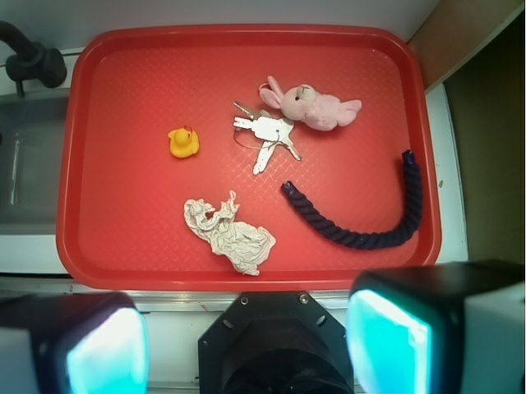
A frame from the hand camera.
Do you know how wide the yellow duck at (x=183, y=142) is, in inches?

In reality, the yellow duck at (x=183, y=142) is 1.2 inches wide.

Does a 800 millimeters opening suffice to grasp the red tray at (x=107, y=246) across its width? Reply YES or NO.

YES

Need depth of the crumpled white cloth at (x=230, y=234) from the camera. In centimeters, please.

The crumpled white cloth at (x=230, y=234) is at a depth of 27.1 centimeters.

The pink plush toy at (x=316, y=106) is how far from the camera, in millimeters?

The pink plush toy at (x=316, y=106) has a depth from the camera of 274 millimeters.

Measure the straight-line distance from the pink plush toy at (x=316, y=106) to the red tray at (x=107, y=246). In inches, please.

In the real scene, the pink plush toy at (x=316, y=106) and the red tray at (x=107, y=246) are separated by 10.3 inches, point to point.

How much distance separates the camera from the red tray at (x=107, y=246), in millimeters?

The red tray at (x=107, y=246) is at a depth of 282 millimeters.

